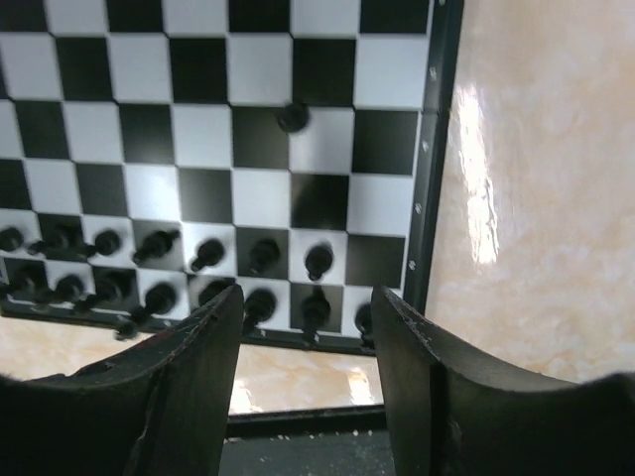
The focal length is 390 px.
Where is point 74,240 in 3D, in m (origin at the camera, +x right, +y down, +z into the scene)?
(-0.148, 0.000, 0.235)

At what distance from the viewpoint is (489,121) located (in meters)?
0.20

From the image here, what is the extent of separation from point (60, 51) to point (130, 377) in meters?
0.21

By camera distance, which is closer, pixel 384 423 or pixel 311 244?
pixel 311 244

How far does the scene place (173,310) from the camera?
9.47 inches

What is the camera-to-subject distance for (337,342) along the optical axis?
23.3 centimetres

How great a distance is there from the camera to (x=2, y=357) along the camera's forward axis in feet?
0.97

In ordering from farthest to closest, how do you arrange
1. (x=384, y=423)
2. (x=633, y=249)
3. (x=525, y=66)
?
(x=384, y=423) → (x=633, y=249) → (x=525, y=66)

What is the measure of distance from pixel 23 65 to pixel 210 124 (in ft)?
0.35

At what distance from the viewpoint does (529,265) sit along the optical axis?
0.22 meters

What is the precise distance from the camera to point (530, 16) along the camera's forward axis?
0.18m

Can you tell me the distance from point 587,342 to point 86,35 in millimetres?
326

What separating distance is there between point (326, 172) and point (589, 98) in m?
0.13

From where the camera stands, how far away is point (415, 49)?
0.585ft

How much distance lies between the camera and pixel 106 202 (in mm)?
224

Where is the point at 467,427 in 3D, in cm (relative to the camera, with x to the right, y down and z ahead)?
(2.3, 2.8, 5.9)

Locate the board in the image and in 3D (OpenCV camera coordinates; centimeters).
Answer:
(268, 69), at (-2.4, -8.4, 18.9)

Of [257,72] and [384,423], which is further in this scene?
[384,423]
